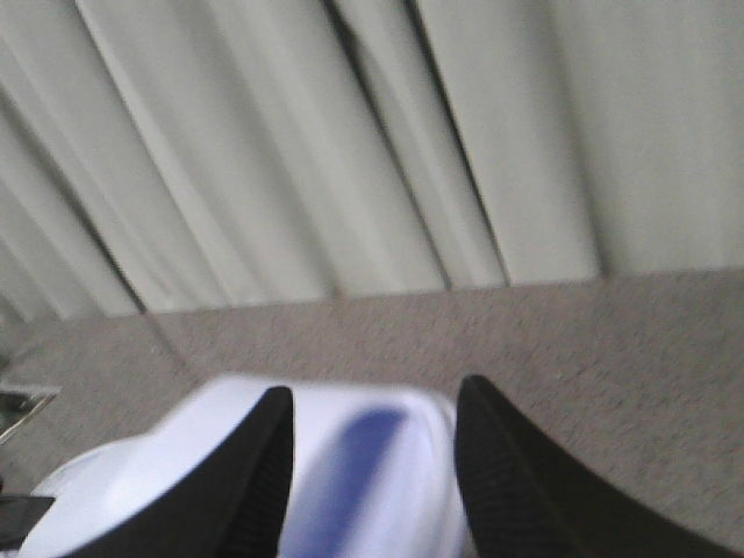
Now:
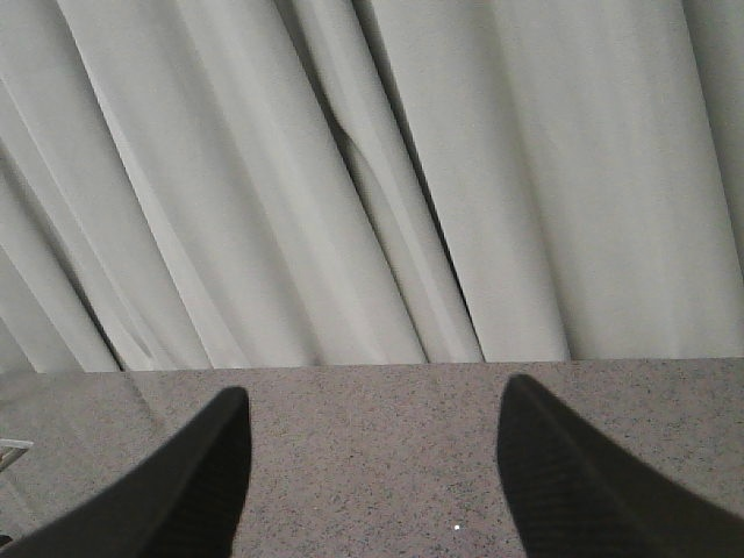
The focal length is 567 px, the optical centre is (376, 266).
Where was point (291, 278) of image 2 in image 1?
[302, 207]
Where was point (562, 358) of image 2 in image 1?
[592, 275]
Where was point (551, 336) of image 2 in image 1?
[582, 254]
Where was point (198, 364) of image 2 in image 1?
[215, 300]
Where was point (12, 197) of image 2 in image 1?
[12, 137]
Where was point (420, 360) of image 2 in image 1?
[440, 284]
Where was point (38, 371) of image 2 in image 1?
[63, 317]
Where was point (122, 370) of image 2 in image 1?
[143, 312]
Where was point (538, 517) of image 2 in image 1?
on the gripper
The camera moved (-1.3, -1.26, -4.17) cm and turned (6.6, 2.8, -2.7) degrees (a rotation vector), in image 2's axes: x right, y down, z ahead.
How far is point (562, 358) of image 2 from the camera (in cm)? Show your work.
In image 1: (592, 275)
Lens distortion: small
With the camera's turn undone = (592, 275) rotated by (-6.6, -2.8, 2.7) degrees = (560, 349)
Shift in y = 349 - 358 = -9 px, too small to triangulate
Depth ~ 61.9 cm
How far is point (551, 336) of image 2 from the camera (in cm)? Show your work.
In image 1: (582, 254)
Lens distortion: small
With the camera's turn undone = (582, 254) rotated by (-6.6, -2.8, 2.7) degrees = (551, 328)
Shift in y = 328 - 336 = -8 px, too small to triangulate
Depth ~ 61.5 cm
